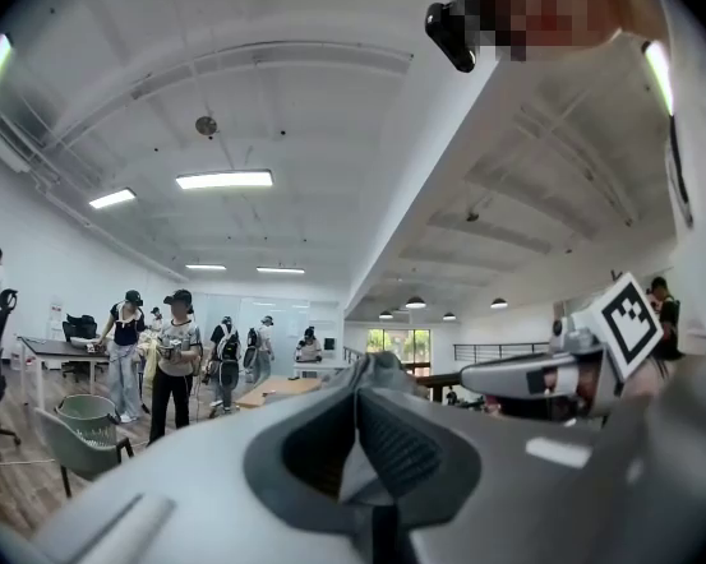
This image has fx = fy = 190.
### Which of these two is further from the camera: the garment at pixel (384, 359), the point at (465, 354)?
the point at (465, 354)

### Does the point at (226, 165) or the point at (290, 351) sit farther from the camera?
the point at (290, 351)

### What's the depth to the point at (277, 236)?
approx. 4.75 m

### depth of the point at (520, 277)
approx. 5.34 m

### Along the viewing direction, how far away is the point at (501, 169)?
approx. 2.34 m

